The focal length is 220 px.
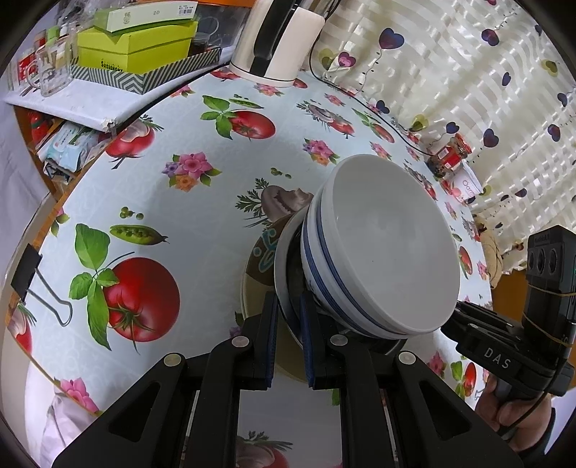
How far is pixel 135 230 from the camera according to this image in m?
0.158

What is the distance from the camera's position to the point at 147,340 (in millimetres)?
128

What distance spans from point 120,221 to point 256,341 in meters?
0.164

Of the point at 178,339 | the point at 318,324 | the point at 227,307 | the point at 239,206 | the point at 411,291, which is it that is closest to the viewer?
the point at 318,324

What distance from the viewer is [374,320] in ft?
0.309

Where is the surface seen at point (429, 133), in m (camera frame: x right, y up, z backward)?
(0.431, 0.325, -0.505)

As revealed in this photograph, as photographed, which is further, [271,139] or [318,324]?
[271,139]

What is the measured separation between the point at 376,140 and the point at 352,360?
45.1 centimetres

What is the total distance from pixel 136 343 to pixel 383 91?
2.303ft

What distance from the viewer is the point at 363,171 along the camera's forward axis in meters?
0.132

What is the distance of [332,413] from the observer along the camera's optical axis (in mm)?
150

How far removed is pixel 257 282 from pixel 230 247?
54 mm

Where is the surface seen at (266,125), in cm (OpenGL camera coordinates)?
(-2.7, 16.3, -28.0)

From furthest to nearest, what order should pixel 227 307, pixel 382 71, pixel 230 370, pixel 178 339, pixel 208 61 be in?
pixel 382 71 → pixel 208 61 → pixel 227 307 → pixel 178 339 → pixel 230 370

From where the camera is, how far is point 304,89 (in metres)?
0.400

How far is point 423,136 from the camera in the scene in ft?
1.742

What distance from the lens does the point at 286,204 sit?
0.229m

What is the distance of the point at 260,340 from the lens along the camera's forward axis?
80 millimetres

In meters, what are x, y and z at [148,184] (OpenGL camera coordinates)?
(-0.133, 0.055, -0.179)

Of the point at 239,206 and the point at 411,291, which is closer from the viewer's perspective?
the point at 411,291

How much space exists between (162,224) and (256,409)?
6.71 inches

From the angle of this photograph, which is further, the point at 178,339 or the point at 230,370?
the point at 178,339

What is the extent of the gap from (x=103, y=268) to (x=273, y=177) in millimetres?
194
